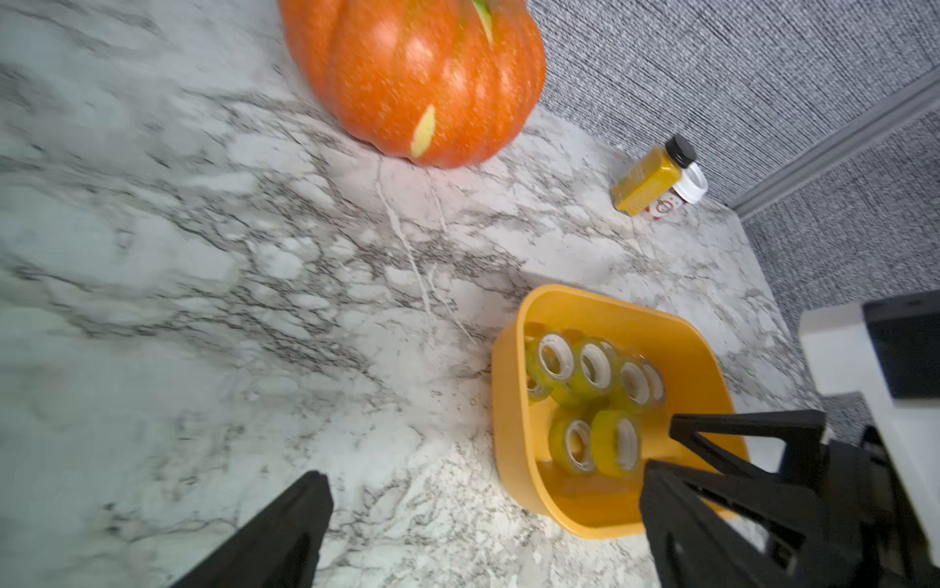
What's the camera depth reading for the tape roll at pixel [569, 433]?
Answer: Around 26.7 cm
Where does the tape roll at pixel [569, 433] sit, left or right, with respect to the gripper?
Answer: Right
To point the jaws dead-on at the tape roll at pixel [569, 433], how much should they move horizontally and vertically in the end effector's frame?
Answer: Right by 7.3 cm / down by 12.3 cm
